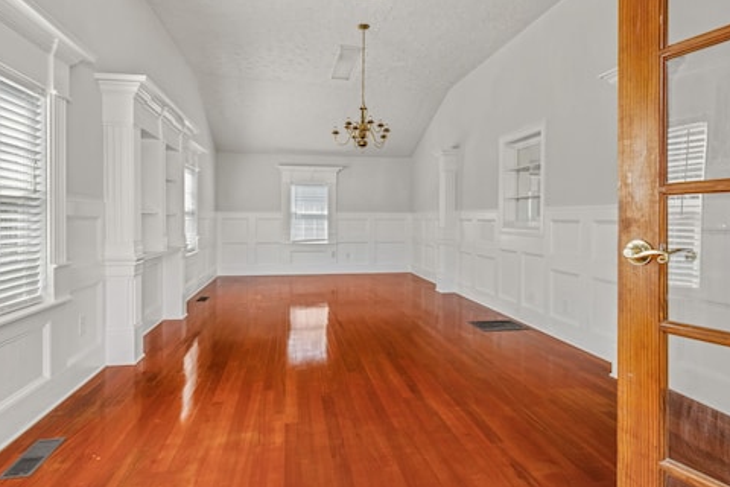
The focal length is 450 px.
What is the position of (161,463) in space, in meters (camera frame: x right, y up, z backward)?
(-0.93, -1.01, -2.10)

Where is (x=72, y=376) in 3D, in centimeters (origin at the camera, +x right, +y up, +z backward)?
(-190, -86, -296)

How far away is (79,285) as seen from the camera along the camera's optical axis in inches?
121

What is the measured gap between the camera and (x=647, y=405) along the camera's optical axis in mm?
1131

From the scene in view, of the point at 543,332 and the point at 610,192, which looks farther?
the point at 543,332

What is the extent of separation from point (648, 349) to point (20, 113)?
3025 millimetres

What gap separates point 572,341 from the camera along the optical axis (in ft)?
13.4

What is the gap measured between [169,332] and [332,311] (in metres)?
1.89

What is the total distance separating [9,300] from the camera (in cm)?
236

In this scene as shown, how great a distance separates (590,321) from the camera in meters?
3.82

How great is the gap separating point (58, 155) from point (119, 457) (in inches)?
69.9

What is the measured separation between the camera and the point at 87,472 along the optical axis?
202 cm

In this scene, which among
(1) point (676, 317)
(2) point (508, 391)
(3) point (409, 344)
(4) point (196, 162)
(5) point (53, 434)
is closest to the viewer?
(1) point (676, 317)

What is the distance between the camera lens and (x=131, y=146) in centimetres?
354

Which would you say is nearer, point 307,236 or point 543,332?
point 543,332

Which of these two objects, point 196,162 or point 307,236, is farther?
point 307,236

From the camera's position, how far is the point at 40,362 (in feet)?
8.57

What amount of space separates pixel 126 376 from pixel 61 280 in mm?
889

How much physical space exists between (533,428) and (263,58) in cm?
534

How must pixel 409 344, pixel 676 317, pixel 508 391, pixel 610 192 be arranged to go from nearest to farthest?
pixel 676 317, pixel 508 391, pixel 610 192, pixel 409 344

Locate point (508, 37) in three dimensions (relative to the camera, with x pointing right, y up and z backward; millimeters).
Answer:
(1632, 2340, -5070)

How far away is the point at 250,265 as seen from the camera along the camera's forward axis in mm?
9120

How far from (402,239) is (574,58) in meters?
6.15
